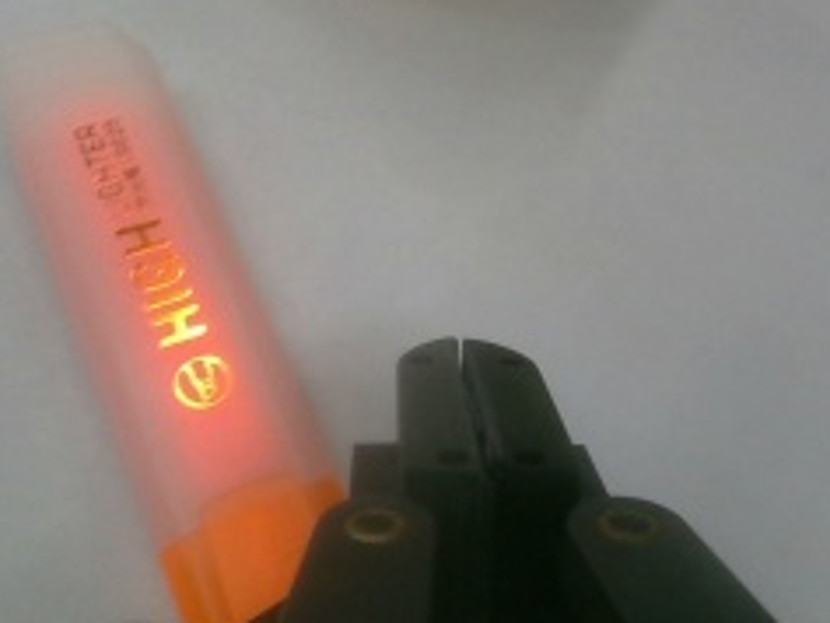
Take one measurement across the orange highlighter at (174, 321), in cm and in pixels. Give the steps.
Physical size: about 2.5 cm
Edge pixels: (84, 355), (251, 293)
Size in pixels = sqrt((251 - 84)^2 + (355 - 293)^2) = 178 px
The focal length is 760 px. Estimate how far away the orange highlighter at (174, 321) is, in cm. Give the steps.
Distance = focal length * physical size / size in pixels = 760 * 2.5 / 178 = 10.7 cm
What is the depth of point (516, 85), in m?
0.15
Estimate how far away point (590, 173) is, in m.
0.14
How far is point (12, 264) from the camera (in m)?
0.12
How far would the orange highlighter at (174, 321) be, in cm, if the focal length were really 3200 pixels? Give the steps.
Distance = focal length * physical size / size in pixels = 3200 * 2.5 / 178 = 44.9 cm
